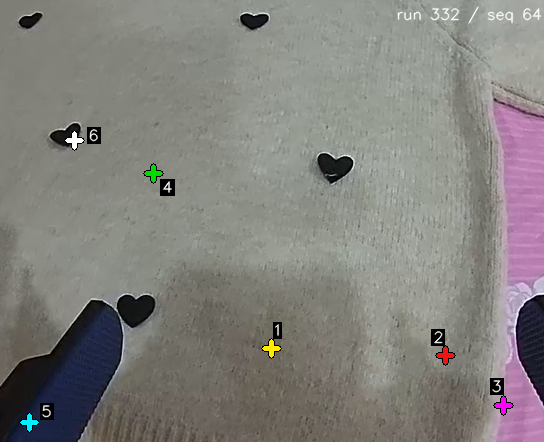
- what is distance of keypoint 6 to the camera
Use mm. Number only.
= 275
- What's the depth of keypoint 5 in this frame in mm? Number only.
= 72
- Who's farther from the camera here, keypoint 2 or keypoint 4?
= keypoint 4
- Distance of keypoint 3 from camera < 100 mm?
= no
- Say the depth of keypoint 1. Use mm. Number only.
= 221
